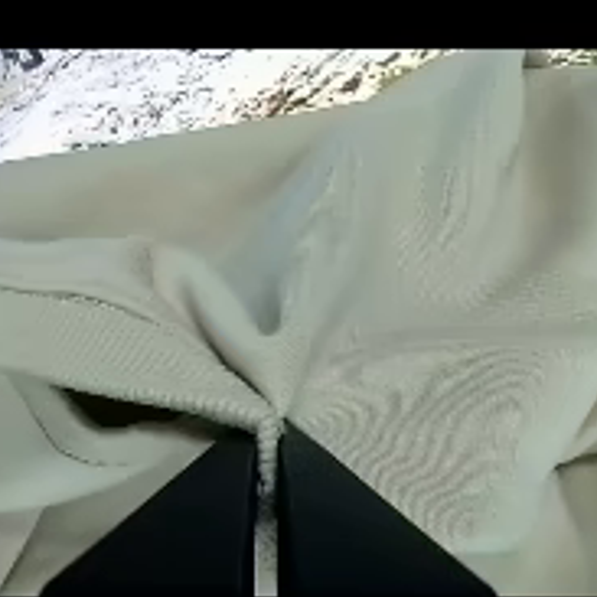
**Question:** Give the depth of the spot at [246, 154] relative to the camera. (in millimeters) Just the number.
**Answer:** 372

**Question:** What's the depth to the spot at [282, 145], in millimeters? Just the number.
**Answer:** 368

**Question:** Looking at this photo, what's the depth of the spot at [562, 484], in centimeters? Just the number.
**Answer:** 35.7

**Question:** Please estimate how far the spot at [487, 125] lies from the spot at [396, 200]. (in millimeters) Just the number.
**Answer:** 58

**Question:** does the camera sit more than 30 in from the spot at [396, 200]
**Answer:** no

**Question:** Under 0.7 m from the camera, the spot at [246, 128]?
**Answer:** yes

